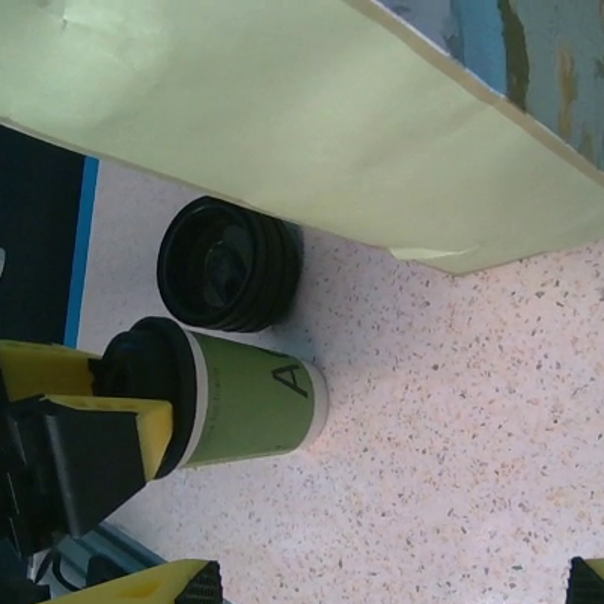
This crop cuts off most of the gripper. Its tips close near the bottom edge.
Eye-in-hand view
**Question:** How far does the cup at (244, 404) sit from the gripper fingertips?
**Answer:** 25.0 centimetres

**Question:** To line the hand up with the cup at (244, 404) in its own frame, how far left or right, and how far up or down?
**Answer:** left: 8.1 centimetres; down: 9.2 centimetres

